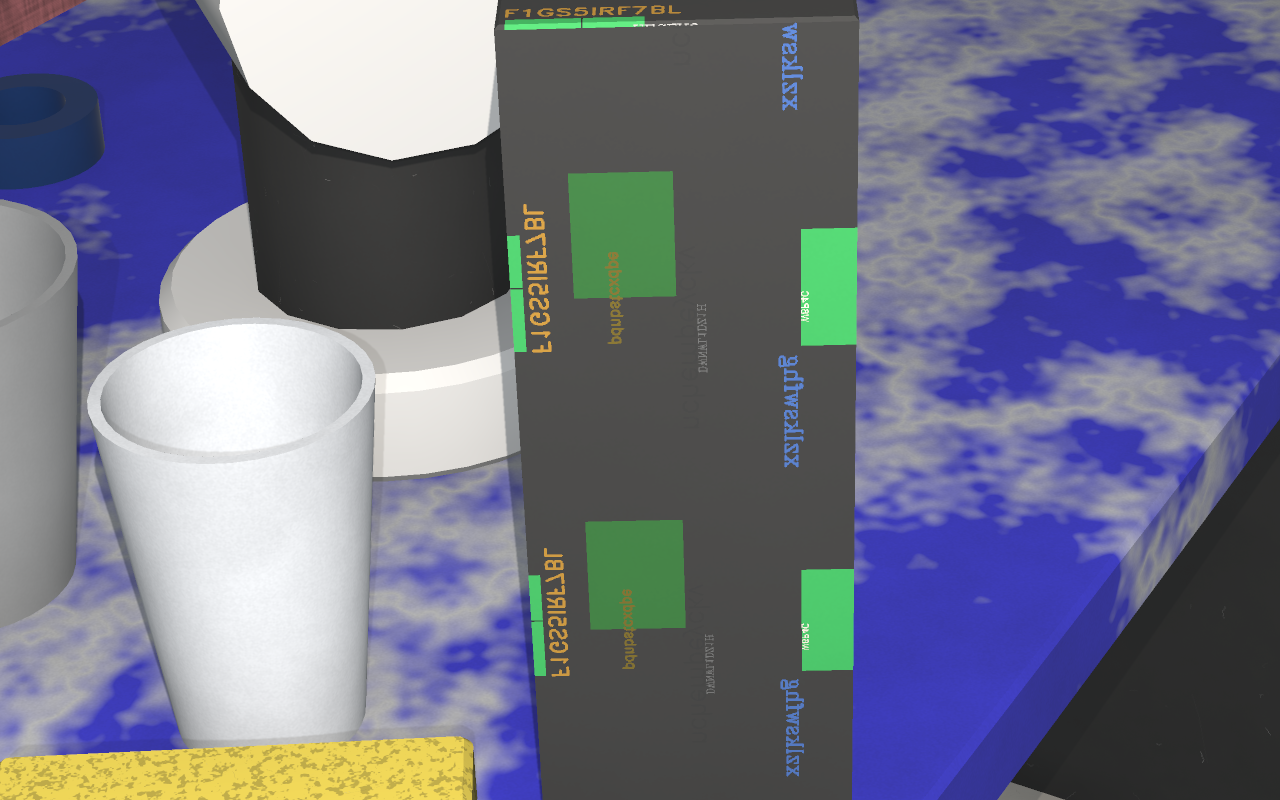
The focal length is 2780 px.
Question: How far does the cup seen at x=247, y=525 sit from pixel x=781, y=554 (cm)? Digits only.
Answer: 12.2

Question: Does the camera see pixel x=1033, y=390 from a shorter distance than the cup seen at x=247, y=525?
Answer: No

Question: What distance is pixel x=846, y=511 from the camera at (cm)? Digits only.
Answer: 59.5

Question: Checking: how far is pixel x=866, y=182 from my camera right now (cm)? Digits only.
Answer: 93.4

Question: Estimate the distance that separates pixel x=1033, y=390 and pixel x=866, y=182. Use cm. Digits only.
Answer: 14.5

